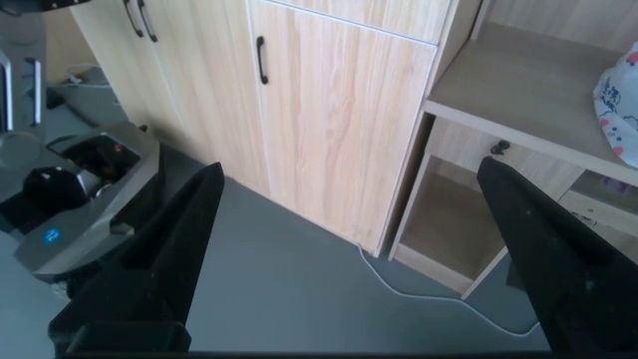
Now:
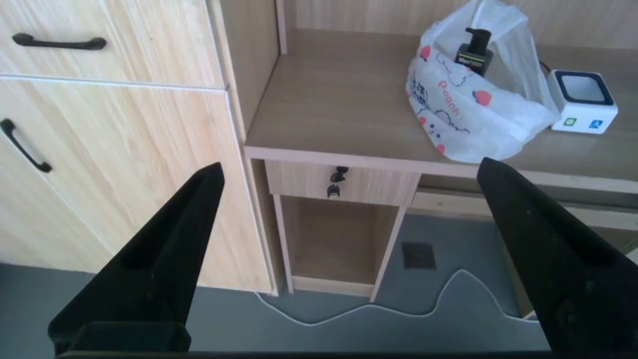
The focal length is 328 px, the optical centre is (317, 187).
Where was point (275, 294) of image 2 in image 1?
[375, 255]
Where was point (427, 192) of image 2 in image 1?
[580, 194]
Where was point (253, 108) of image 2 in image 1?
[441, 73]
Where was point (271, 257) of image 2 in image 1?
[392, 216]
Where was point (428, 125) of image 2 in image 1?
[609, 127]
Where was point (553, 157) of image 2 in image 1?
out of view
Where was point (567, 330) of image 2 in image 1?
on the gripper
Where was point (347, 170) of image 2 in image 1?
[508, 147]
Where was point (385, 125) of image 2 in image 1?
[560, 118]
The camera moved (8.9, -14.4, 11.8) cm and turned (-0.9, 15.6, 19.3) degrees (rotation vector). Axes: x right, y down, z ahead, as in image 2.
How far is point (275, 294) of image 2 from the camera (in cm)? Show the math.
In image 1: (375, 255)
Lens distortion: small
With the camera's turn undone = (375, 255) rotated by (0.9, -15.6, -19.3) degrees = (305, 241)
Disparity in y = 241 - 294 = -53 px
Pixels from centre = 241 - 187 = 54 px
Depth = (focal length * move down - pixels from centre * move ahead) / disparity = (328 * (-14.4) - 54 * 11.8) / (-53) = (-4723.2 - 637.2) / (-53) = -5360.4 / (-53) = 101.1 cm
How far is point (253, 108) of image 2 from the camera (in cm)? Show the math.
In image 1: (441, 73)
Lens distortion: small
With the camera's turn undone = (441, 73) rotated by (0.9, -15.6, -19.3) degrees = (306, 54)
Disparity in y = 54 - 108 = -54 px
Pixels from centre = 54 - 187 = -133 px
Depth = (focal length * move down - pixels from centre * move ahead) / disparity = (328 * (-14.4) - (-133) * 11.8) / (-54) = (-4723.2 - (-1569.4)) / (-54) = -3153.8 / (-54) = 58.4 cm
